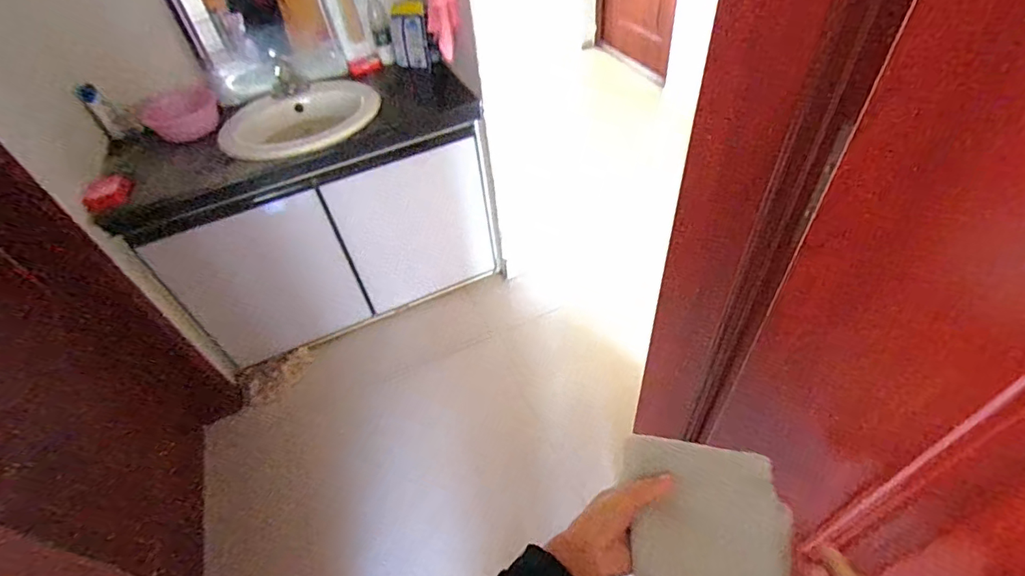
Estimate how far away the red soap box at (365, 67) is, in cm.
166.6
